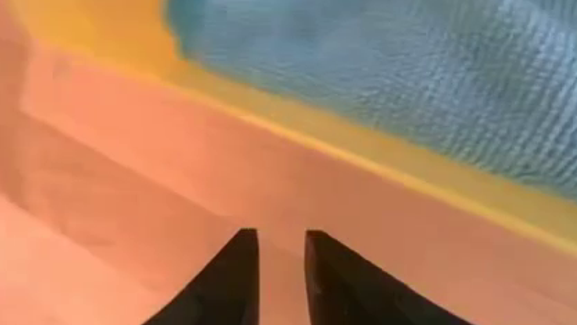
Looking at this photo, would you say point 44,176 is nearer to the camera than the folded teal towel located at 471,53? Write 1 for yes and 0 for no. 0
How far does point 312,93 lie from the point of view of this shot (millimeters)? About 156 millimeters.
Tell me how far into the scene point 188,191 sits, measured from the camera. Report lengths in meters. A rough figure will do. Depth: 0.18 meters.
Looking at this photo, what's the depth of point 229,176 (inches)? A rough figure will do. About 7 inches from the camera.
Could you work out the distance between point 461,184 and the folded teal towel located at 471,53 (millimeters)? 41 millimeters or so.
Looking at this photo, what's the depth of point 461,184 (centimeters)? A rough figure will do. Approximately 15 centimeters.
